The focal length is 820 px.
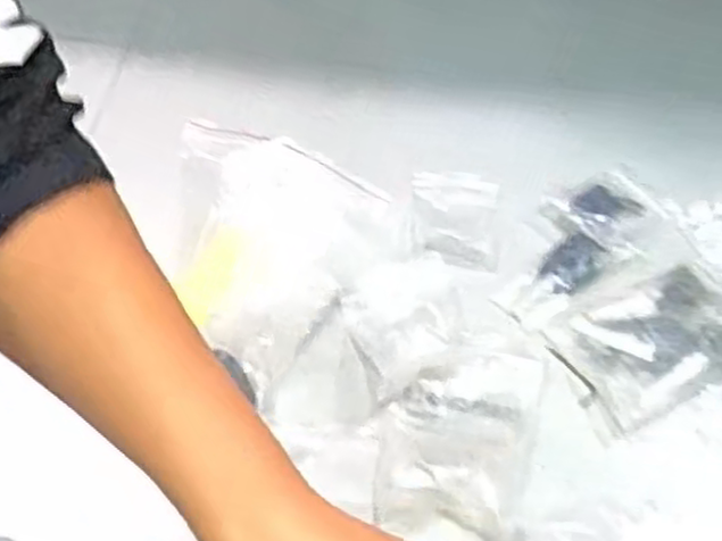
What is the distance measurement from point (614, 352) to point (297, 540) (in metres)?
0.365

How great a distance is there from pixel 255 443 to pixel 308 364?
0.307 m

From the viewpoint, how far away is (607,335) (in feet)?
1.857

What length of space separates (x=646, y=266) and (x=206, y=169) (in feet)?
1.068

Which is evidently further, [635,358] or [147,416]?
[635,358]

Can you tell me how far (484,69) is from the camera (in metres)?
0.886

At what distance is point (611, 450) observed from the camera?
0.518 meters

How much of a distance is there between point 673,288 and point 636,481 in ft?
0.491

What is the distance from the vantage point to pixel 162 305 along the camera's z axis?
0.264 meters

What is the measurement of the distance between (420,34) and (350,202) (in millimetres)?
461

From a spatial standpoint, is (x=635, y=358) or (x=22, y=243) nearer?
(x=22, y=243)

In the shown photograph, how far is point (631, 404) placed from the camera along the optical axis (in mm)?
535

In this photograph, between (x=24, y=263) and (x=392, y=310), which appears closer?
(x=24, y=263)

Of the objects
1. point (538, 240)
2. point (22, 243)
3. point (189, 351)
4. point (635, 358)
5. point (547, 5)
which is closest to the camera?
point (22, 243)

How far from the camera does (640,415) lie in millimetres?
530

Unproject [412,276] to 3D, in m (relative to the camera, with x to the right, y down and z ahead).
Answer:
(0.037, 0.005, 0.594)

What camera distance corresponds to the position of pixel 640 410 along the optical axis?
53.2 cm

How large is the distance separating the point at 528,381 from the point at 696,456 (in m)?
0.115

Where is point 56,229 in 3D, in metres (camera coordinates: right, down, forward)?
(-0.089, -0.012, 0.241)

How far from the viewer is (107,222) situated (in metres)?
0.254

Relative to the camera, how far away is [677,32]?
0.837 meters

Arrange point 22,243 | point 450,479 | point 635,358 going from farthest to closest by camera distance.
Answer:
1. point 635,358
2. point 450,479
3. point 22,243

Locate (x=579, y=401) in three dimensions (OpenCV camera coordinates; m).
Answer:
(0.145, 0.087, 0.540)
